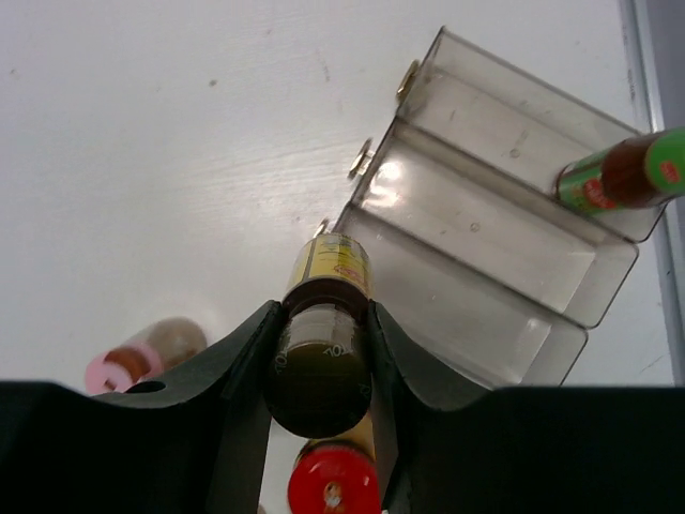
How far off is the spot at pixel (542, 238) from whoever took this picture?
15.6in.
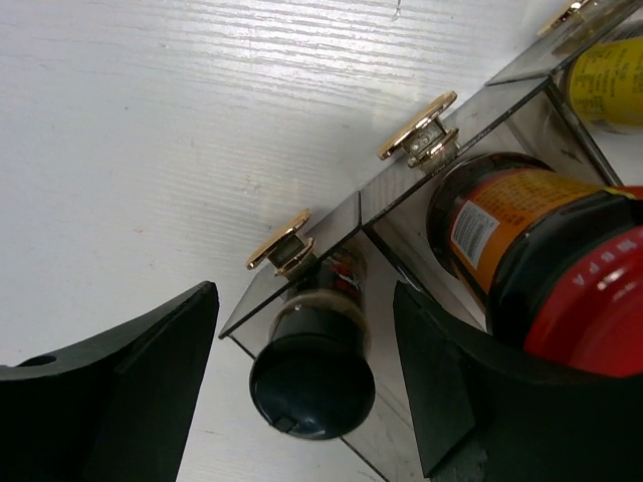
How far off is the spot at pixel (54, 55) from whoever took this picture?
7.8in.
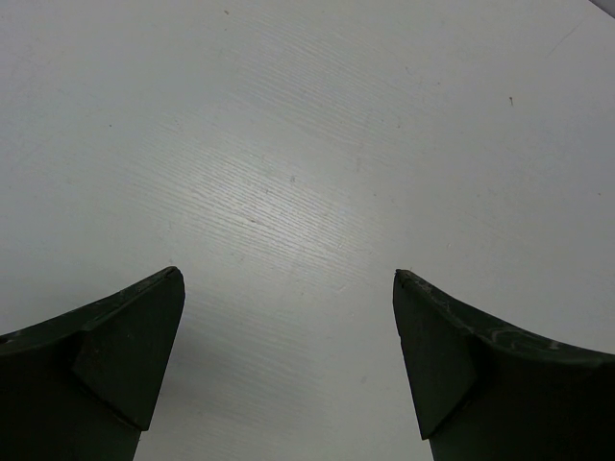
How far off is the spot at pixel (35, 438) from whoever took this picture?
2.7in.
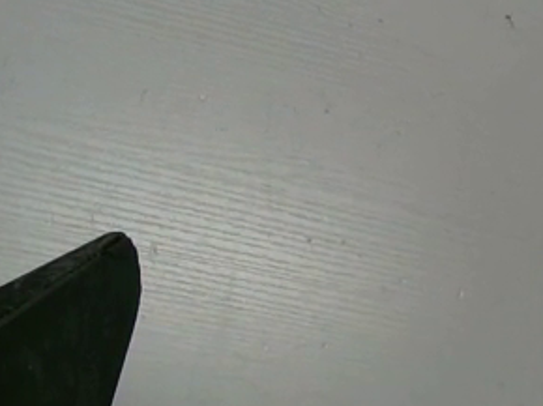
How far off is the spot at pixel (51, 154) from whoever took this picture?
14.5in.
